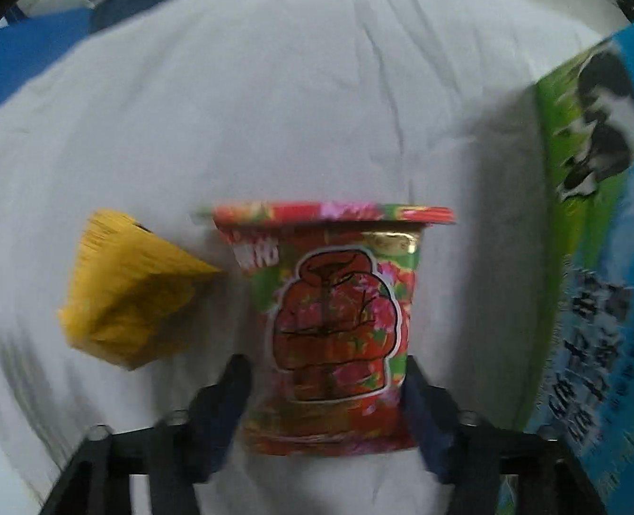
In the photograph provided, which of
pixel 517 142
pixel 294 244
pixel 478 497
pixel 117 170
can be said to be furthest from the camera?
pixel 117 170

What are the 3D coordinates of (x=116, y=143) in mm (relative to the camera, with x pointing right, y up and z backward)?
(-119, 72, -136)

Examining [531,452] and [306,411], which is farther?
[306,411]

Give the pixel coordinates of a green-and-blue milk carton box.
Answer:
[618,272]

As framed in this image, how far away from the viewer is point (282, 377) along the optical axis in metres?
0.094

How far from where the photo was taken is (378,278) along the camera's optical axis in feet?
0.286

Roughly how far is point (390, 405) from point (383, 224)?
6.5 centimetres

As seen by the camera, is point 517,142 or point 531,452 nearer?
point 531,452

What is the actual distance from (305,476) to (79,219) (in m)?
0.224

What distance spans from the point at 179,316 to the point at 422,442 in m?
0.130

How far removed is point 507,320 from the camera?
4.97 inches

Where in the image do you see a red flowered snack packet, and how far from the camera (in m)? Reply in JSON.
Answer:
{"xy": [334, 324], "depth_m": 0.090}

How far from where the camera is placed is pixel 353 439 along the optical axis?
0.319 ft

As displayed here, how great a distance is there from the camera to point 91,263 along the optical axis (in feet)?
0.328

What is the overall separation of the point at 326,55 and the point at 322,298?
4.64 inches

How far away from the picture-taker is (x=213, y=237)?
0.447ft

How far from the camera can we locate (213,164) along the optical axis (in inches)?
5.19

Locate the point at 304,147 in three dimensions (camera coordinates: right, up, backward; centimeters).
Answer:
(-0.6, 5.0, -12.7)

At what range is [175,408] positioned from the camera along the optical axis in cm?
15.4
